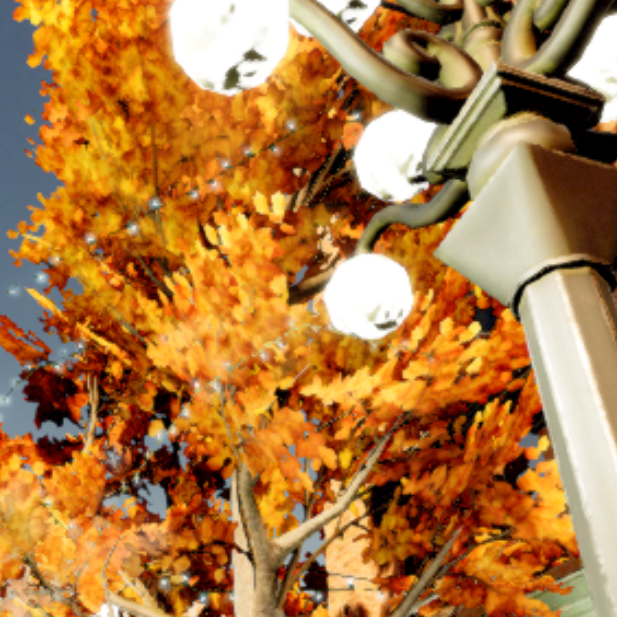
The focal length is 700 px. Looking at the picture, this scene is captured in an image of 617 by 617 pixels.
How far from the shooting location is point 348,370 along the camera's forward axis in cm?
428

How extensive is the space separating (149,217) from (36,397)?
770cm

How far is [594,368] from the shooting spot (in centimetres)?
118

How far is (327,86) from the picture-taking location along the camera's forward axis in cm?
403

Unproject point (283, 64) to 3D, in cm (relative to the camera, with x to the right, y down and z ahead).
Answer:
(-18, -127, 405)

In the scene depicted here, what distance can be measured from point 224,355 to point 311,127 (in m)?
1.59

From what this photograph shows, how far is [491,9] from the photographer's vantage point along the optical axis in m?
2.02

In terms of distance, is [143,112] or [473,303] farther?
[473,303]

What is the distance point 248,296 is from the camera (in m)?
3.09

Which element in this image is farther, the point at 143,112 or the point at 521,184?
the point at 143,112

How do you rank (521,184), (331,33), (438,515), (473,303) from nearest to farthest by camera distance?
(521,184) < (331,33) < (438,515) < (473,303)

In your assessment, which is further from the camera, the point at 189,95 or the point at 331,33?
the point at 189,95

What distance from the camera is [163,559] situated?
138 inches

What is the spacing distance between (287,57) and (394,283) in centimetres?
235

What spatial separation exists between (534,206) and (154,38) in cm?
341

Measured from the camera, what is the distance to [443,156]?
1686 mm

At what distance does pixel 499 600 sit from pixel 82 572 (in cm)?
226

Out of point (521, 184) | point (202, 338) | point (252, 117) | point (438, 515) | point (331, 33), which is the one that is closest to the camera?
point (521, 184)

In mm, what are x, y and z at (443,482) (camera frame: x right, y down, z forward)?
(642, 878, 3576)

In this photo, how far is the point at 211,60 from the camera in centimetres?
147

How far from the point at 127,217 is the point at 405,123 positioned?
2886 millimetres

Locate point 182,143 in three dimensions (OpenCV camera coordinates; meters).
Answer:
(-0.79, -0.97, 4.35)

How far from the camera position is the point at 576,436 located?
1.13 metres
